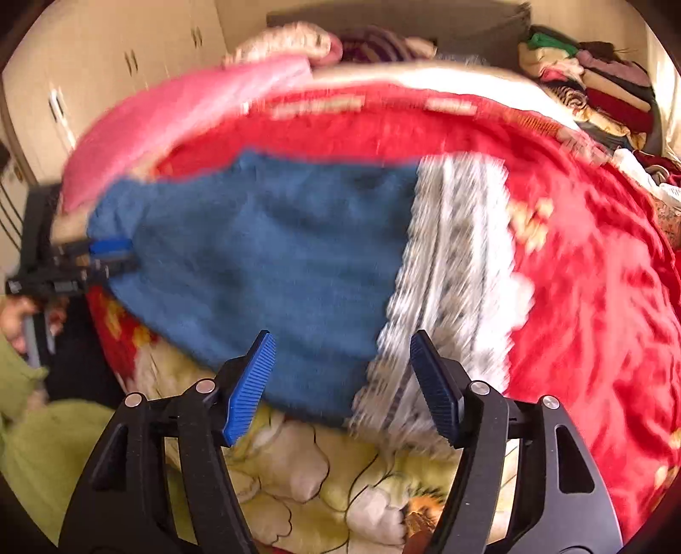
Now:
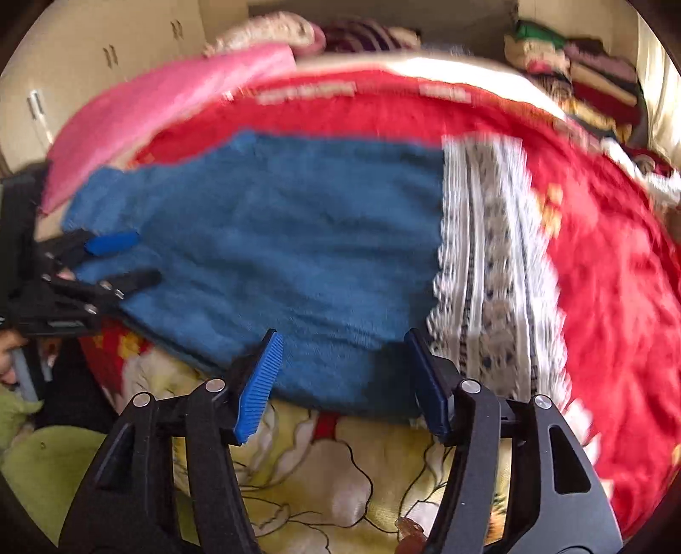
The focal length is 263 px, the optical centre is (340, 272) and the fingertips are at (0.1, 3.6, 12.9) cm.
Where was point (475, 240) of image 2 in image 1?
[436, 262]
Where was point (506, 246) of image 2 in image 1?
[466, 269]
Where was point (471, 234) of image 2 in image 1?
[433, 256]
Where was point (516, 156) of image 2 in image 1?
[495, 175]
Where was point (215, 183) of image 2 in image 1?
[223, 197]
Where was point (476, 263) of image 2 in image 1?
[434, 285]
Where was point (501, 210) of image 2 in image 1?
[467, 232]
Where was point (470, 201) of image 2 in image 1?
[439, 222]
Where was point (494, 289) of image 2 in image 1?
[447, 312]
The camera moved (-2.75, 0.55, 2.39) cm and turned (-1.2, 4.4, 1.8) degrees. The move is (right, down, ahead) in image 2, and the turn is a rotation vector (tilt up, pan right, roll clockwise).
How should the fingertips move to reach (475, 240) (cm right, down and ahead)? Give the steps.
In image 1: (436, 262)
Lens distortion: too large to triangulate
Depth ≈ 13.4 cm
Right of the camera ≈ 7.6 cm
Down from the camera ≈ -1.8 cm
Offset = (right, down, depth) - fingertips = (7.6, -1.8, 13.4) - (0.1, 3.6, 12.9) = (7.5, -5.4, 0.5) cm
Would closing now pinch that exact spot? no
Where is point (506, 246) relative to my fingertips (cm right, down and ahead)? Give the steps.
In image 1: (466, 269)
Lens distortion: too large to triangulate
Depth ≈ 12.4 cm
Right of the camera ≈ 9.2 cm
Down from the camera ≈ -1.5 cm
Offset = (right, down, depth) - fingertips = (9.2, -1.5, 12.4) - (0.1, 3.6, 12.9) = (9.1, -5.1, -0.5) cm
Would closing now pinch that exact spot? no
